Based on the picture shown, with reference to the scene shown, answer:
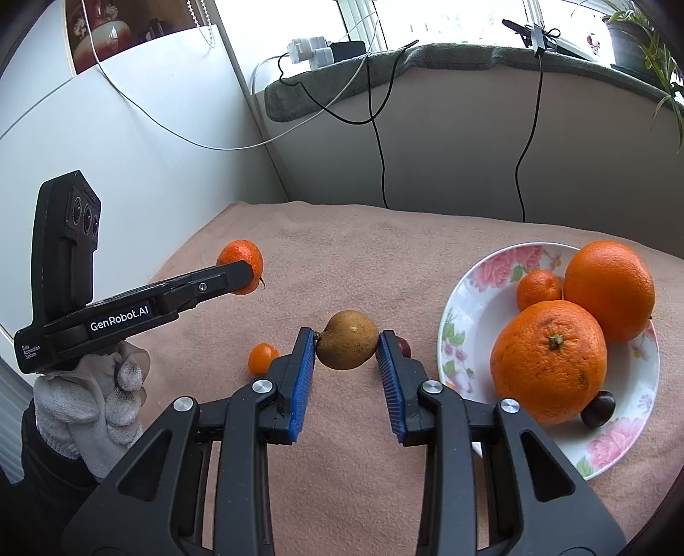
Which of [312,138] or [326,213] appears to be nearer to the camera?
[326,213]

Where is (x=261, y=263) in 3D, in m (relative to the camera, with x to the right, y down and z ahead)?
(-0.062, -0.005, 0.191)

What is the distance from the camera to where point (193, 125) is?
365 millimetres

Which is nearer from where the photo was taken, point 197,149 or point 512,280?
point 512,280

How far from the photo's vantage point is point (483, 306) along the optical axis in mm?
166

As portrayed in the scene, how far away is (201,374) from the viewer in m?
0.21

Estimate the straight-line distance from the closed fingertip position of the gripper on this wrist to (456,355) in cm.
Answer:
6.9

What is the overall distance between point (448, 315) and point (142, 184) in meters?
0.45

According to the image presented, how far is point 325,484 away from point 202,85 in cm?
58.7

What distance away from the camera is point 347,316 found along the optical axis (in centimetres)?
12.6

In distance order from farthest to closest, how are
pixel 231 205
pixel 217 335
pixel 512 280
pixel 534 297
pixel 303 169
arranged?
pixel 303 169, pixel 231 205, pixel 217 335, pixel 512 280, pixel 534 297

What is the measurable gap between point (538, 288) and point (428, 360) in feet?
0.30

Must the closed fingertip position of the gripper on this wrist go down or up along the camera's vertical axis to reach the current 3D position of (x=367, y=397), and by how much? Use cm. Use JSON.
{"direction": "down", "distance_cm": 5.1}

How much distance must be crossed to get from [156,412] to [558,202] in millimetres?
589

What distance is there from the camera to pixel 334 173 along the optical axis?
0.49 metres

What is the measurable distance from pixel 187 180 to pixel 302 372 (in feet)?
1.46

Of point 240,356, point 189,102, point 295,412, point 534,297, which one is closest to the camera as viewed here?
point 295,412

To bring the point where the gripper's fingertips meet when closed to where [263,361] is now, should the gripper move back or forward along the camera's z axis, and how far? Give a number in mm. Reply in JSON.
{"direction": "forward", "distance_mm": 60}

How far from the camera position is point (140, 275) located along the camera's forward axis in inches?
13.34

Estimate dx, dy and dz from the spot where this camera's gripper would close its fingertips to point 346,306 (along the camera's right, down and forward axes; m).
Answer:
(0.001, -0.005, 0.099)

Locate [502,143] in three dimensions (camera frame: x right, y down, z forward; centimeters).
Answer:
(22.8, -18.2, 29.6)

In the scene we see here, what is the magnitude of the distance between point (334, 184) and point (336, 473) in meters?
0.48

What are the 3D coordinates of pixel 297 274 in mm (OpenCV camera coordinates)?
(-49, 5, 274)

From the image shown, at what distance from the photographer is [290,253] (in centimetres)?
30.6

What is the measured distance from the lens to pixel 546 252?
0.17m

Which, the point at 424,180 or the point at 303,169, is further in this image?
the point at 303,169

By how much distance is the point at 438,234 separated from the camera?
0.26 metres
